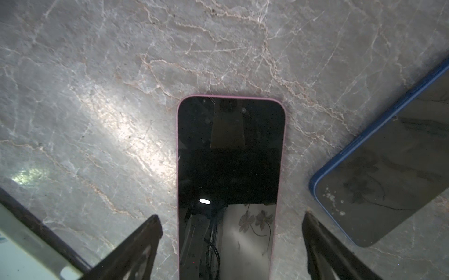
(1) After spinning the image half a turn, is the blue-edged phone seen at (389, 181) on the left-hand side?
Solution: yes
(2) Suppose the purple-edged phone seen at (231, 169) and the blue-edged phone seen at (389, 181) swapped positions. From the camera's view, which side of the purple-edged phone seen at (231, 169) would the blue-edged phone seen at (389, 181) sit on, right or left?
Solution: left
